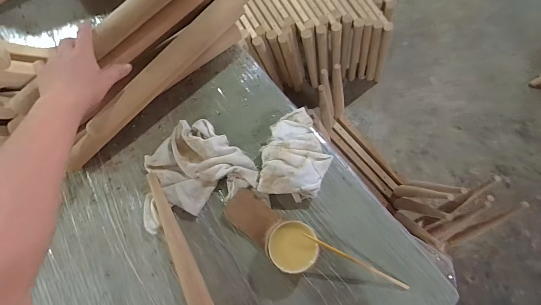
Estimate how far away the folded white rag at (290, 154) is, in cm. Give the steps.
Opposite edges: (298, 108), (298, 202)
Actual size ≈ 16.9 cm
Size in the image = 202 − 108 = 94 px
Focal length ≈ 290 px
Depth = focal length × actual size ÷ size in the image = 290 × 16.9 ÷ 94 = 52.1 cm
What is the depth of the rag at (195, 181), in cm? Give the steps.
Opposite edges: (143, 225), (258, 170)
Actual size ≈ 22.4 cm
Size in the image = √((258 − 143)² + (225 − 170)²) = 127 px
Depth = focal length × actual size ÷ size in the image = 290 × 22.4 ÷ 127 = 51.1 cm
